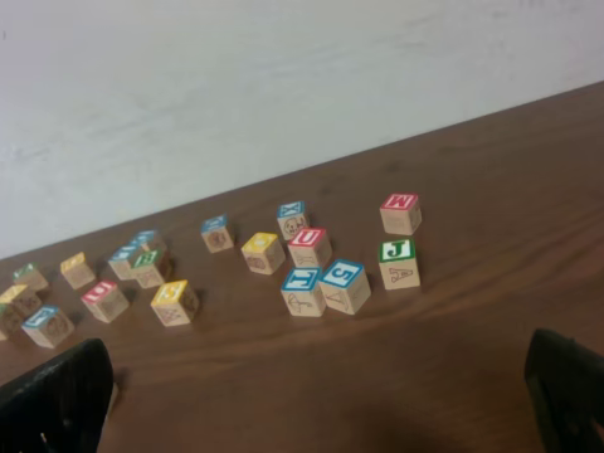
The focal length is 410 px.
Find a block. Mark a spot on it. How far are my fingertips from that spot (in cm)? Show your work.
Where the fingertips would meet: at (309, 374), depth ≈ 9.5 cm
Block: at (344, 281), depth ≈ 33.0 cm
Forward = object depth − fingertip depth = 33.0 − 9.5 = 23.5 cm
Right of the fingertips ≈ 2.7 cm
Down from the fingertips ≈ 1.1 cm
Distance = √(forward² + right² + down²) = √(23.5² + 2.7² + 1.1²) = 23.7 cm
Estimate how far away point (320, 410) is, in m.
0.28
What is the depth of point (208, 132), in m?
0.59
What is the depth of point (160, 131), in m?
0.58
